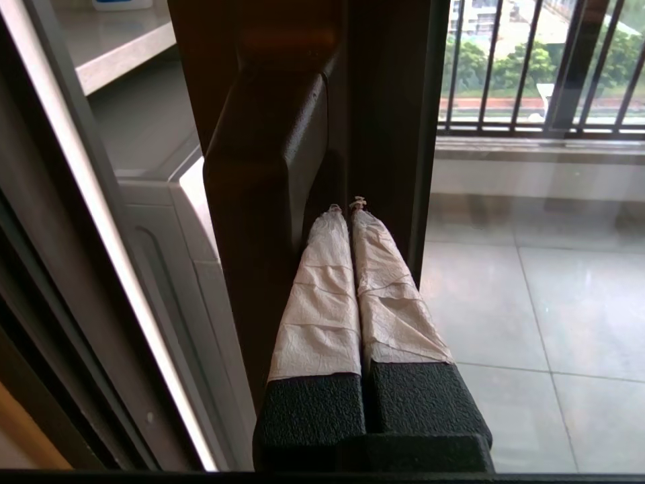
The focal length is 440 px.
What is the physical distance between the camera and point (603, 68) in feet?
5.00

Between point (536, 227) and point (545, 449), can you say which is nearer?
point (545, 449)

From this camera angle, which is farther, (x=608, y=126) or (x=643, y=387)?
(x=608, y=126)

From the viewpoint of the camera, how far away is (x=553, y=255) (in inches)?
61.16

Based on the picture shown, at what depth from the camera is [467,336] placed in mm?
1347

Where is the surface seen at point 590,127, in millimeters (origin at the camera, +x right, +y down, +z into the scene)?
(978, -417, 1621)

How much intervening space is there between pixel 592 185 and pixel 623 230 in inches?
7.74

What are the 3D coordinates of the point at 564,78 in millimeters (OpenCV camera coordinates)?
(850, -572, 1561)

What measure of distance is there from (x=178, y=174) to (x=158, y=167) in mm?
42

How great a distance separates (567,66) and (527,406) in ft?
3.77

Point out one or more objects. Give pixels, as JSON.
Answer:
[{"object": "stile", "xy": [387, 134]}, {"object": "dark bar handle", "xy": [267, 169]}]

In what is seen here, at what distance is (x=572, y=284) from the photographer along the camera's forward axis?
4.787 feet

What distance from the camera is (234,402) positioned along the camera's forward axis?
81.4 cm

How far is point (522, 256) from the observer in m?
1.56

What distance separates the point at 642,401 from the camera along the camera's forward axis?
3.753 feet

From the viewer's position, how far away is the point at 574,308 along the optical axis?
54.58 inches

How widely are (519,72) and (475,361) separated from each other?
1026mm
